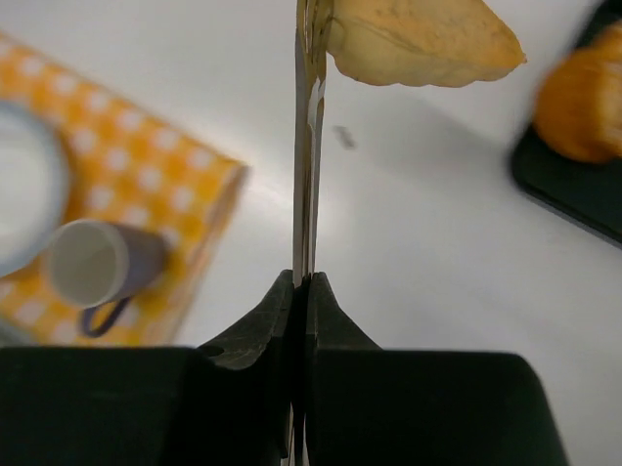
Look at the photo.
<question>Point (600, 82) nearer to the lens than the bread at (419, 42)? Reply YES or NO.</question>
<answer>NO</answer>
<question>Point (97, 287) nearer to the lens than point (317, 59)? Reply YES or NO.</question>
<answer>NO</answer>
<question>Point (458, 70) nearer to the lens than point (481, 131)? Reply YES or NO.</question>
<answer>YES</answer>
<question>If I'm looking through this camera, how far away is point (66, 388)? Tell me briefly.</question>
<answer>0.032 m or so.</answer>
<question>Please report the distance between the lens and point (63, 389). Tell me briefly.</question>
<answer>Somewhere near 0.032 m.</answer>
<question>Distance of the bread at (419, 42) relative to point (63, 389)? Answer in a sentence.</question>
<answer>That's roughly 0.194 m.</answer>
